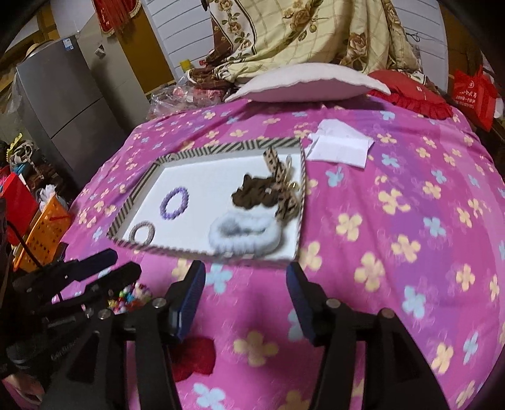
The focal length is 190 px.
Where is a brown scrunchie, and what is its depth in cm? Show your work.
Position in the image: (256, 191)
Endpoints: (253, 206), (257, 177)
Apparent span = sqrt((257 - 253)**2 + (206 - 177)**2) = 29 px
Real span ~ 4.4 cm
Depth = focal length * real span / apparent span = 190 * 4.4 / 29 = 28.8 cm
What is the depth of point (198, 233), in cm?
28.3
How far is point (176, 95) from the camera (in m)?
0.85
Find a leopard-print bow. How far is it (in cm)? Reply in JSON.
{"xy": [288, 208], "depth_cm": 23.2}
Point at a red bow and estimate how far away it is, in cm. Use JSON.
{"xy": [195, 355], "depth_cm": 16.3}
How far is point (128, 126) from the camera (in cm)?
147.5
